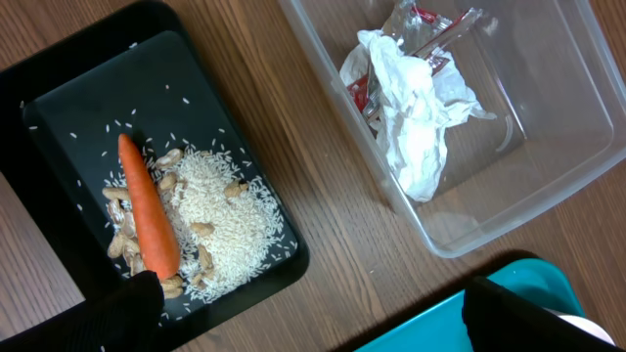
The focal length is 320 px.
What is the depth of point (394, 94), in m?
0.236
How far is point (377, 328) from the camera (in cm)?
33.0
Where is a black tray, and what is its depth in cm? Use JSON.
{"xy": [96, 77], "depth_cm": 29.2}
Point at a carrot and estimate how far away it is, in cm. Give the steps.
Pixel: (159, 249)
Opposite edges: (127, 136), (168, 278)
Size in pixels = sqrt((168 - 127)**2 + (278 - 136)**2) = 148 px
True size ~ 13.4 cm
Depth = focal length * true size / size in pixels = 320 * 13.4 / 148 = 29.0 cm
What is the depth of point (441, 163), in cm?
30.9
